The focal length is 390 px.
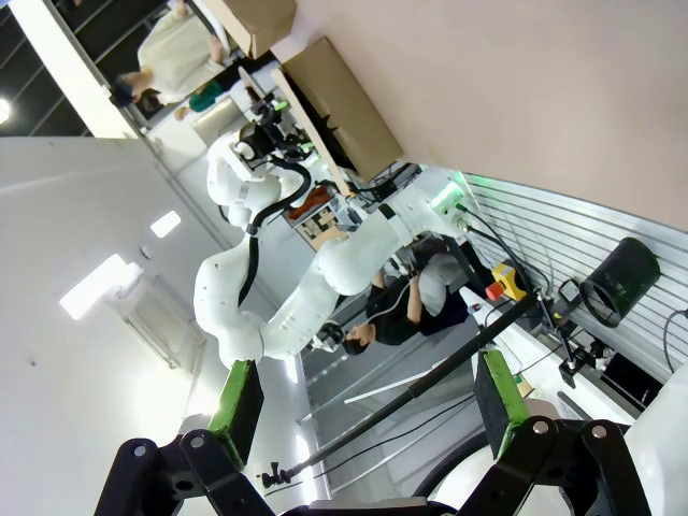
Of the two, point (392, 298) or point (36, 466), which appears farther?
point (392, 298)

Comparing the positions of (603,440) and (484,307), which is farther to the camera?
(484,307)

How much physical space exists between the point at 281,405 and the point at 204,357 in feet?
3.66

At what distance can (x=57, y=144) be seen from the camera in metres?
3.07

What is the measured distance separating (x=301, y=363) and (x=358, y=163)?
5174 millimetres

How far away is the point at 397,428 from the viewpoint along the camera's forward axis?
3.83 meters

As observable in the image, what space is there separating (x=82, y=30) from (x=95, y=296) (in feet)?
18.82

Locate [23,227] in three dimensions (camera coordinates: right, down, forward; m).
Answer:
(-2.248, -0.270, 2.077)

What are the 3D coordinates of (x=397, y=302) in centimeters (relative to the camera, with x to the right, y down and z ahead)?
(39.6, 27.0, 285.2)

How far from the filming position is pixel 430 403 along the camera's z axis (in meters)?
3.53

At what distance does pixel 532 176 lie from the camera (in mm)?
338

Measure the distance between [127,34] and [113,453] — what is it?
21.780 feet

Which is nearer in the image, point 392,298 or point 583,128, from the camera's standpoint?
point 583,128

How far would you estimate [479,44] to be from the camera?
26.5cm

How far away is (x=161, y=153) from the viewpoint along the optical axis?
6.00 m

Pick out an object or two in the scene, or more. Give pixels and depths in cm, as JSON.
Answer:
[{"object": "box", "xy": [344, 108], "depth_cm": 59.2}]

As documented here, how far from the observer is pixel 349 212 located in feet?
10.89

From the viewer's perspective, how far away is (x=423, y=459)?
3.43 meters
